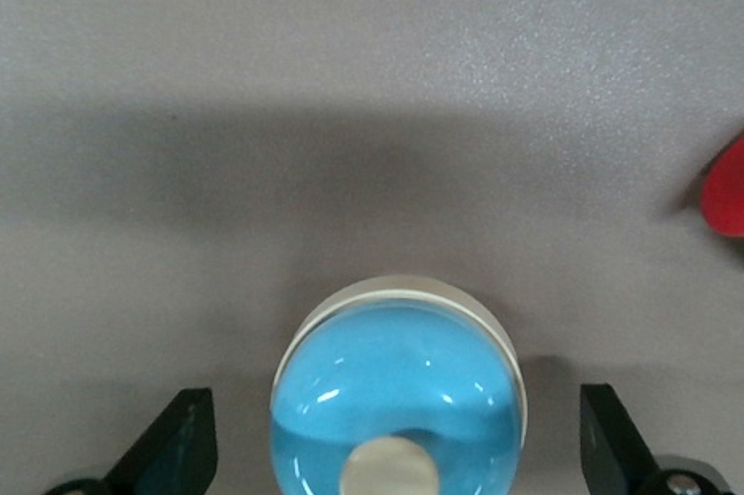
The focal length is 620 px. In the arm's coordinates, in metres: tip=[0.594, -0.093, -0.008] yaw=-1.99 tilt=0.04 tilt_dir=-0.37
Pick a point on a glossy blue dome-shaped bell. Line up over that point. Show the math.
Glossy blue dome-shaped bell: at (400, 402)
Spot straight below the gripper: (397, 397)
Gap right in the picture ~ 0.003 m
Gap up in the picture ~ 0.016 m
Picture right, in the arm's axes = (cos(yaw), sin(yaw)) = (cos(-1.99), sin(-1.99)) = (-0.407, -0.913)
Picture up, in the arm's axes = (-sin(yaw), cos(yaw)) = (0.913, -0.407)
Move = gap right * picture right + gap up * picture up = 0.003 * (-0.407, -0.913) + 0.016 * (0.913, -0.407) = (0.013, -0.009) m
Target = tip + move = (0.594, -0.093) + (0.013, -0.009) = (0.607, -0.102) m
Length of the move = sqrt(0.013**2 + (-0.009)**2) = 0.016 m
Already lined up (within 0.02 m)? 0.016 < 0.02, so yes
